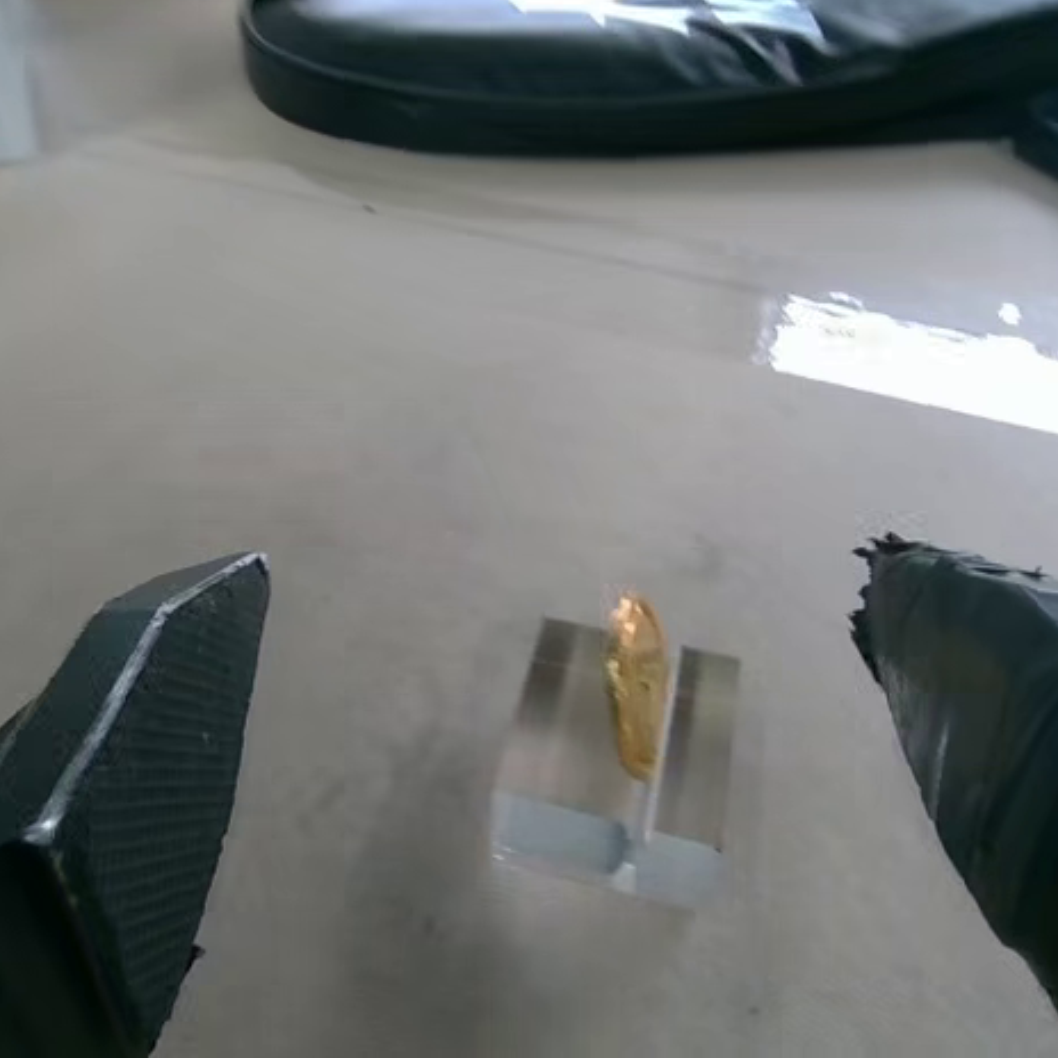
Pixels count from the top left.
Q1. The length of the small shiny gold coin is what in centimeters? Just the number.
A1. 2.6

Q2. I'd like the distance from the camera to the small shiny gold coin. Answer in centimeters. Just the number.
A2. 12.7

